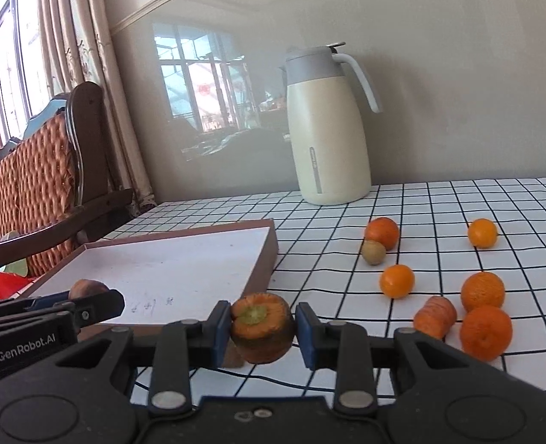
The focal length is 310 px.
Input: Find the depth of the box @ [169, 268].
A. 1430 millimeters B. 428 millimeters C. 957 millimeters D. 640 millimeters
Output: B
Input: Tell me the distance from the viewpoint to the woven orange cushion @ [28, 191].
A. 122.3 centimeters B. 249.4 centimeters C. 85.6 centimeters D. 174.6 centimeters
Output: C
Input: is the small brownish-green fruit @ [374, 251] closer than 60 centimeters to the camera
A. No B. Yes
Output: B
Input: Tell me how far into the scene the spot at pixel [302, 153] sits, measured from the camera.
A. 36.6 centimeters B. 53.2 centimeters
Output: B
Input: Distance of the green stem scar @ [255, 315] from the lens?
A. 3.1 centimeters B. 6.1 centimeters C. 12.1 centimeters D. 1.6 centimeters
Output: C
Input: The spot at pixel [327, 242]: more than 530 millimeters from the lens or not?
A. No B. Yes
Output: A
